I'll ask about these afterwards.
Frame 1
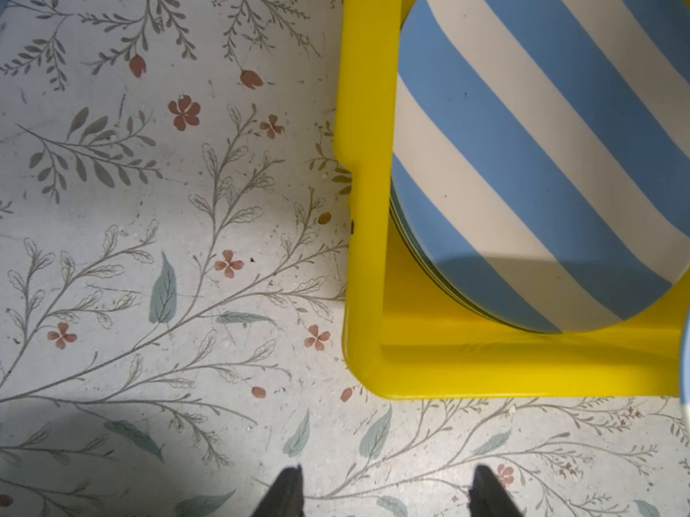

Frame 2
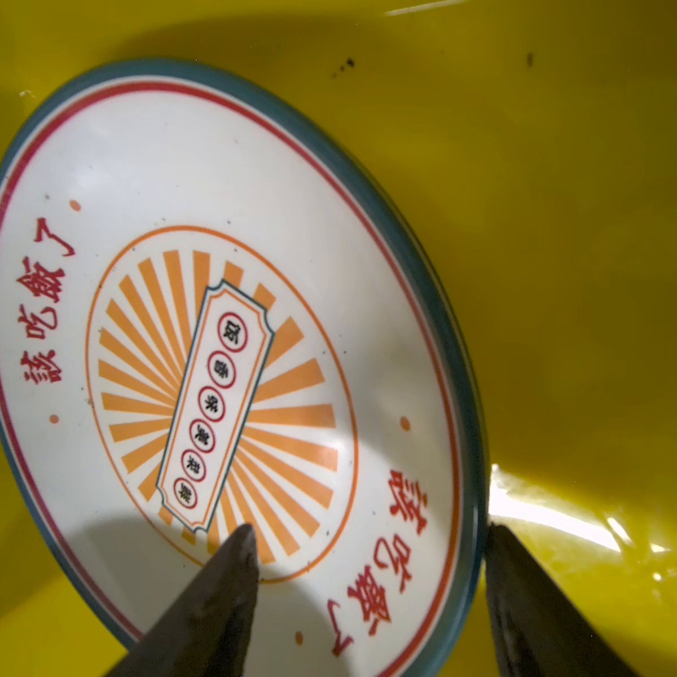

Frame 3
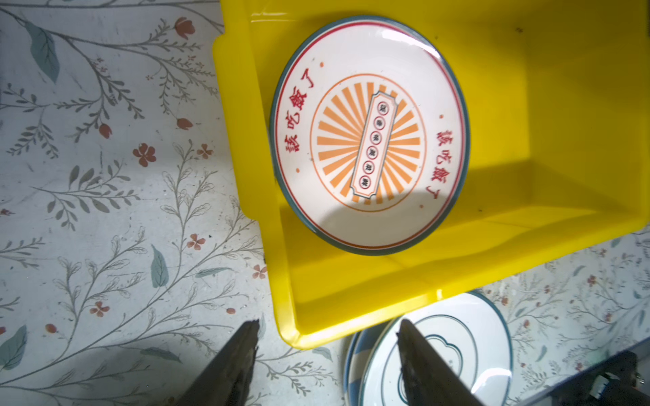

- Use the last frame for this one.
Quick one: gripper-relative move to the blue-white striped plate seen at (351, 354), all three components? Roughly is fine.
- Right 0.03 meters / down 0.15 meters / forward 0.09 meters.
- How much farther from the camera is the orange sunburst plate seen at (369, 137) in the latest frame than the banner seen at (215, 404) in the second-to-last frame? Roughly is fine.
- 0.09 meters.
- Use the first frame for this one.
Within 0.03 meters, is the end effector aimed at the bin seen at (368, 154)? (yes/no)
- No.
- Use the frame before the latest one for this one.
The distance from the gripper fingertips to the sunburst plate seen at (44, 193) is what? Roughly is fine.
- About 0.15 meters.
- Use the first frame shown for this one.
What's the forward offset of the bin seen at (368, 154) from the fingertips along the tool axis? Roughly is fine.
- About 0.08 meters.
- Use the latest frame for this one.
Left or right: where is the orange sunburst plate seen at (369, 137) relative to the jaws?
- Right.
